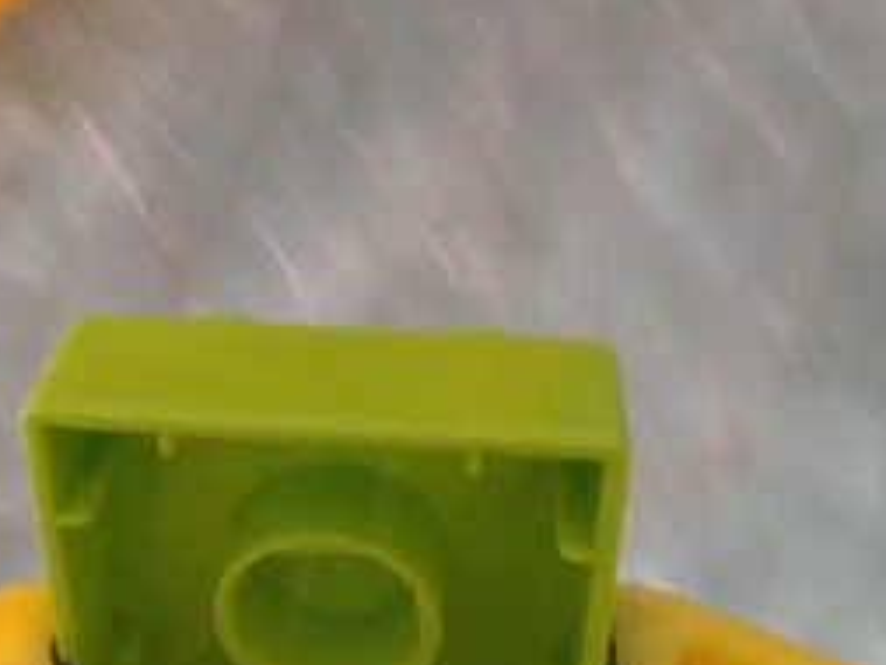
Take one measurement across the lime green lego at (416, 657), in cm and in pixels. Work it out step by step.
Actual span ≈ 3.0 cm
Opposite edges: (64, 657), (607, 657)
Apparent span = 607 - 64 = 543 px
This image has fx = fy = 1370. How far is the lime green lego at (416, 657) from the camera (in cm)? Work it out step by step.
Depth = focal length * actual span / apparent span = 1370 * 3.0 / 543 = 7.6 cm
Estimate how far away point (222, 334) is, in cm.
8.3
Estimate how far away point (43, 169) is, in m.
0.251
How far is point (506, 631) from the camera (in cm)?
8.3
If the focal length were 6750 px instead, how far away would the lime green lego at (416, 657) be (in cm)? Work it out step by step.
Depth = focal length * actual span / apparent span = 6750 * 3.0 / 543 = 37.3 cm
